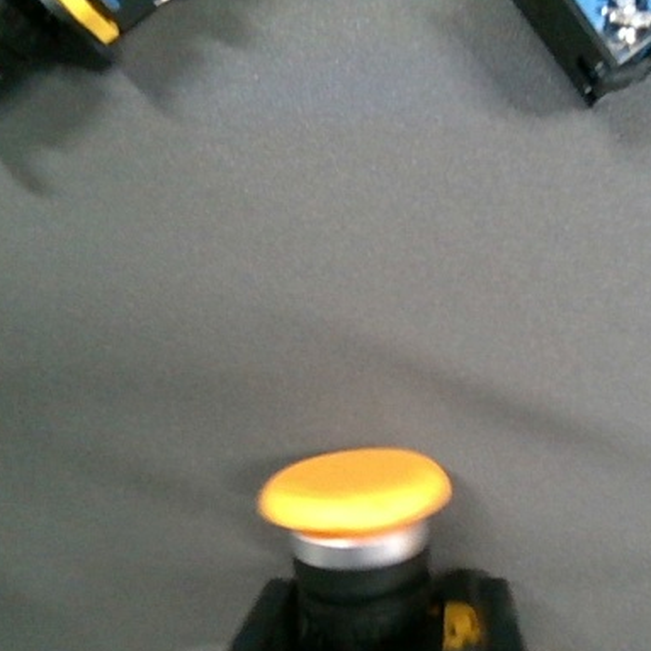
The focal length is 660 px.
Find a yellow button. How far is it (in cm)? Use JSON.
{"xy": [361, 492], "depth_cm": 13.7}
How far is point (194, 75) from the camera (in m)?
0.15
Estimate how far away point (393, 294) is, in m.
0.15
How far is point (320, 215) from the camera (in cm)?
15.2
